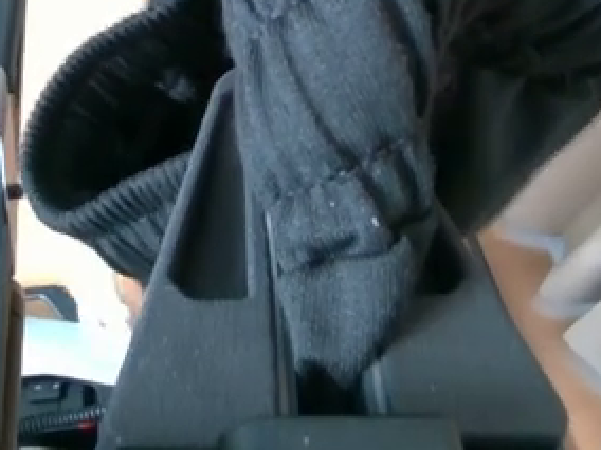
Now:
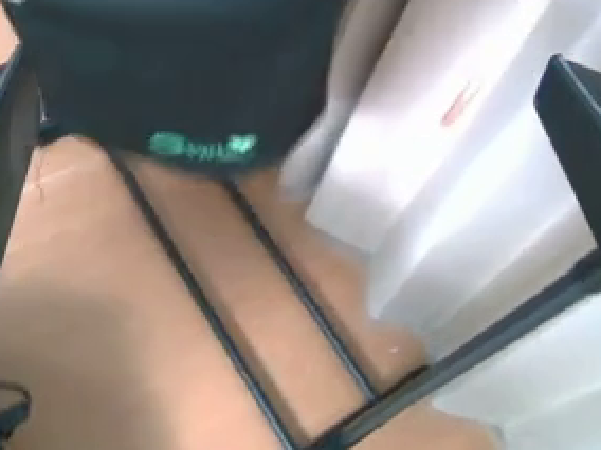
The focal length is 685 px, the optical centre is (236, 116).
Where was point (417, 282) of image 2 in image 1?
out of view
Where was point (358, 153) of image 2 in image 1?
out of view
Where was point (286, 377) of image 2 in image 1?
out of view
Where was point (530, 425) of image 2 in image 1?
out of view
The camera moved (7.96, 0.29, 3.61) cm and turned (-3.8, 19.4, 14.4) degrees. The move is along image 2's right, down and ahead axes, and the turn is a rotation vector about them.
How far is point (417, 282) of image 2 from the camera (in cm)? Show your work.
Same point in image 1: out of view, so can't triangulate
Depth by eye ≈ 112.1 cm
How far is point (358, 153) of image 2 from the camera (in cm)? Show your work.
Same point in image 1: out of view, so can't triangulate
Depth by eye ≈ 106.5 cm
